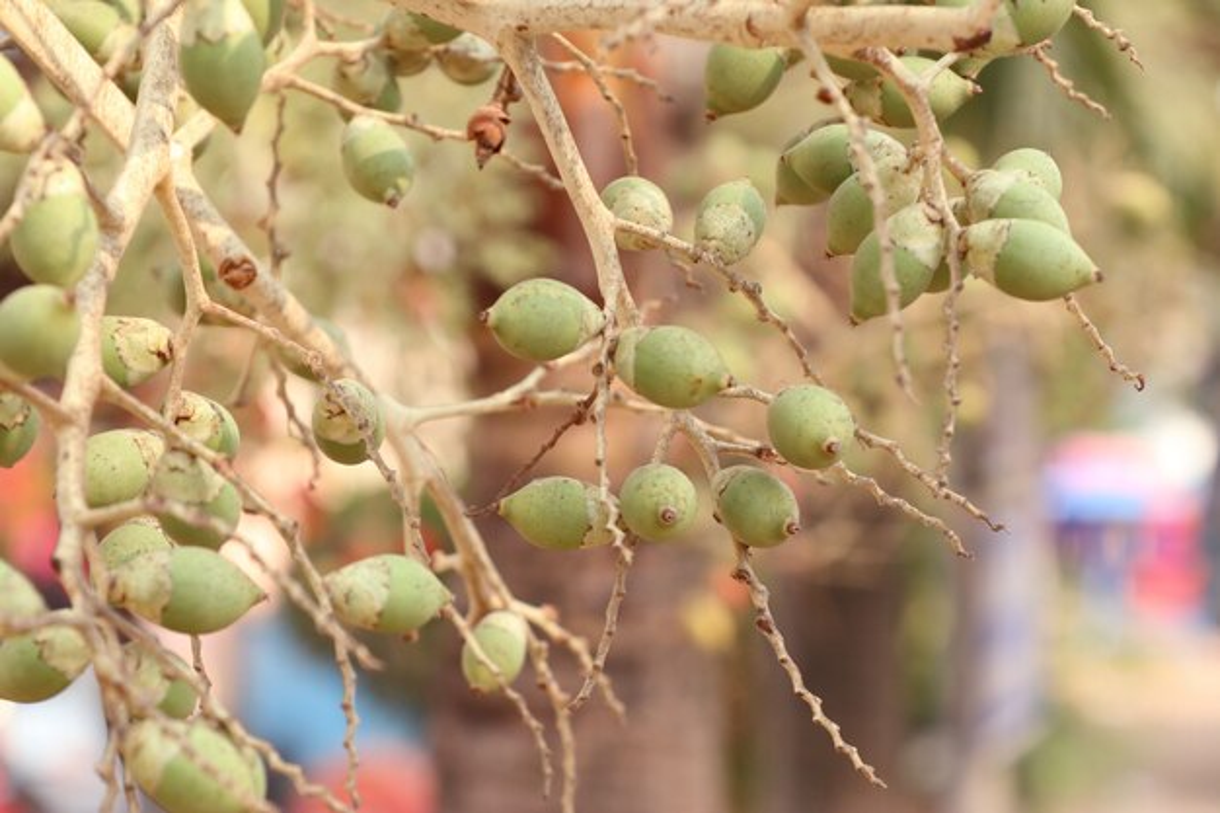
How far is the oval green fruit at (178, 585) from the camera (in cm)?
79.0
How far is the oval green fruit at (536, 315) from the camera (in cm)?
85.3
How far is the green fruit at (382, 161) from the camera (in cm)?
93.4
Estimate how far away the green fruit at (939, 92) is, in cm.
87.7
